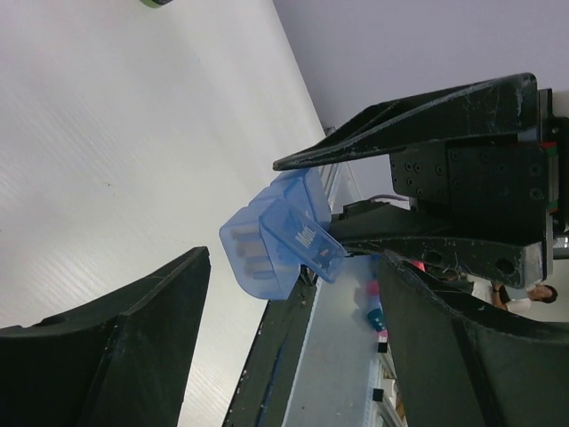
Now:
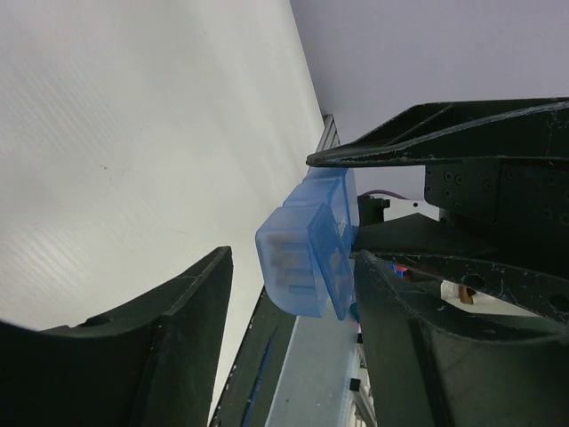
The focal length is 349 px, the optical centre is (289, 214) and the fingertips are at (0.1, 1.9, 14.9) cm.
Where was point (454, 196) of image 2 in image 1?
[416, 183]
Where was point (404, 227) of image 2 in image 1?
[373, 217]
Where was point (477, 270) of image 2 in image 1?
[433, 247]
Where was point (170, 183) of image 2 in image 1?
[170, 196]
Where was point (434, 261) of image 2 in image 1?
[395, 244]
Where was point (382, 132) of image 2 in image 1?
[340, 133]
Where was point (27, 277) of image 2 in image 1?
[41, 282]
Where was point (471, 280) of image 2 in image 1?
[430, 257]
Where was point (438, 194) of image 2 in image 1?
[403, 184]
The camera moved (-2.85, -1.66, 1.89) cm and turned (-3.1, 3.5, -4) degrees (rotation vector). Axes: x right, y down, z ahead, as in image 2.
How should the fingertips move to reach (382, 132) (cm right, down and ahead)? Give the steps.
Same point in image 1: (340, 133)
Lens distortion: small
Without the rotation = (340, 133) rotated by (3.1, -3.5, 4) degrees = (325, 117)
Shift in x = 325 − 382 = -57 px
Pixels from centre = 325 − 289 = 36 px
Depth = (focal length × move right − pixels from centre × move ahead) / shift = (349 × (-2.85) − 36 × 1.89) / (-57) = (-994.65 − 68.04) / (-57) = -1062.69 / (-57) = 18.6 cm
Right of the camera = (x − centre x) × depth / focal length = (382 − 289) × 18.6 / 349 = 5.0 cm
Down from the camera = (y − centre y) × depth / focal length = (132 − 214) × 18.6 / 349 = -4.4 cm
Offset = (right, down, depth) − fingertips = (5.0, -4.4, 18.6) − (0.1, 1.9, 14.9) = (4.9, -6.3, 3.7) cm
If I closed now, would that point be between the fingertips? no
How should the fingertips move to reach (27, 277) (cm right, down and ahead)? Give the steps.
Same point in image 1: (41, 282)
Lens distortion: small
Without the rotation = (41, 282) rotated by (3.1, -3.5, 4) degrees = (6, 247)
Shift in y = 247 − 277 = -30 px
Pixels from centre = 247 − 214 = 33 px
Depth = (focal length × move down − pixels from centre × move ahead) / shift = (349 × (-1.66) − 33 × 1.89) / (-30) = (-579.34 − 62.37) / (-30) = -641.71 / (-30) = 21.4 cm
Right of the camera ≈ -16.3 cm
Down from the camera ≈ 3.9 cm
Offset = (right, down, depth) − fingertips = (-16.3, 3.9, 21.4) − (0.1, 1.9, 14.9) = (-16.4, 2.0, 6.5) cm
If I closed now, would that point be between the fingertips? no
